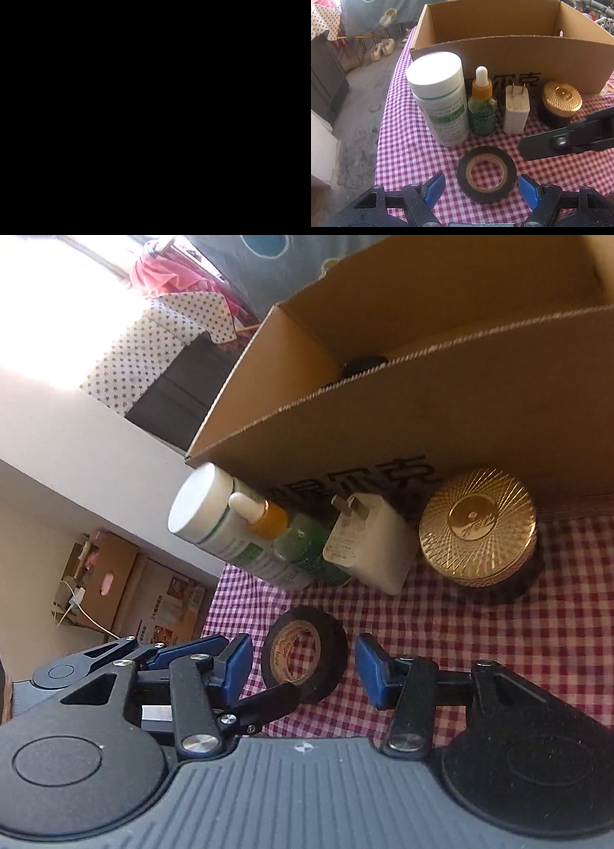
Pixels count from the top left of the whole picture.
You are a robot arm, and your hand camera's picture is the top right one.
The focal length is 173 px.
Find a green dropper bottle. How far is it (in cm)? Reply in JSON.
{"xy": [482, 107], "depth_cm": 17.3}
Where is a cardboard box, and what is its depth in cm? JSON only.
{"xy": [527, 52], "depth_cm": 17.3}
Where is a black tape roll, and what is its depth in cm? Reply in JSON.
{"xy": [486, 173], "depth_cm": 18.7}
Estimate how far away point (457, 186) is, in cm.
18.5
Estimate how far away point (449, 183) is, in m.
0.187
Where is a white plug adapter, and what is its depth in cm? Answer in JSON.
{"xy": [516, 108], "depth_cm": 18.4}
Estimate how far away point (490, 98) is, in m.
0.171
